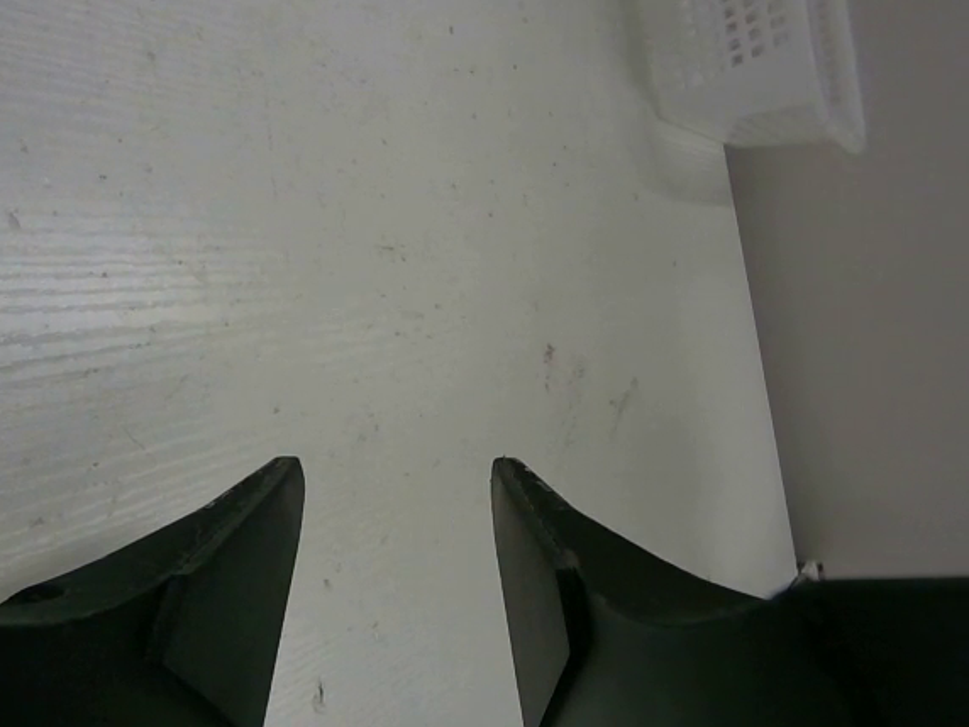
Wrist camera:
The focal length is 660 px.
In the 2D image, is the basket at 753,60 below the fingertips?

no

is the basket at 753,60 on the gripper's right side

yes

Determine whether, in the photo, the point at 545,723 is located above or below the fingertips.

below

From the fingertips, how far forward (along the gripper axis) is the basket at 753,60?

13.9 inches

